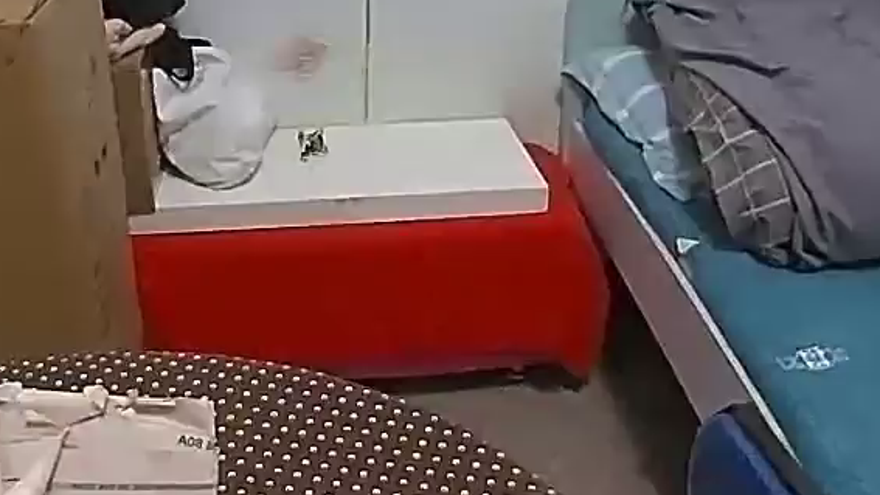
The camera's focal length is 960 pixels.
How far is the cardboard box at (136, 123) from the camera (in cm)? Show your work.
True size ≈ 25.1 cm
Endpoints: (129, 56), (147, 212)
Size in the image = √((147 - 129)² + (212 - 56)²) = 157 px
Distance from the camera = focal length · true size / size in the image = 960 · 25.1 / 157 = 153.5 cm
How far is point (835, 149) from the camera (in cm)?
115.0
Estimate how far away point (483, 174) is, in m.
1.612
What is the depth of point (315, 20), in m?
1.750
